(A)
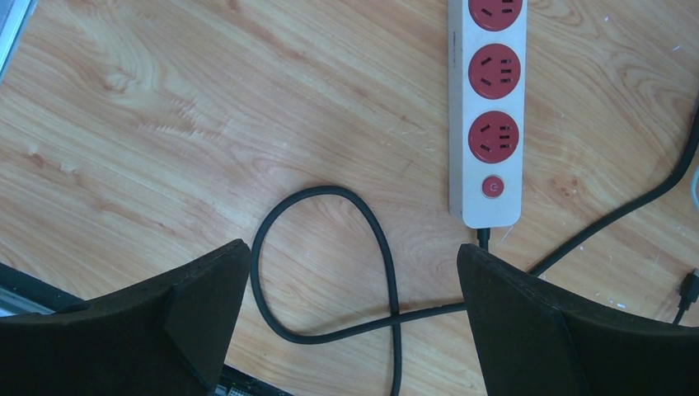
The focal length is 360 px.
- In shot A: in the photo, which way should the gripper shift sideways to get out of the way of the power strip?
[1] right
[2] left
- 2
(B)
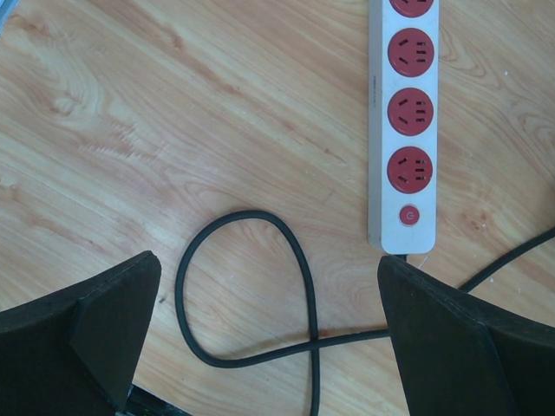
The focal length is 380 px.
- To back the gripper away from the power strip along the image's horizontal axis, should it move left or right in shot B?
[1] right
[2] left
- 2
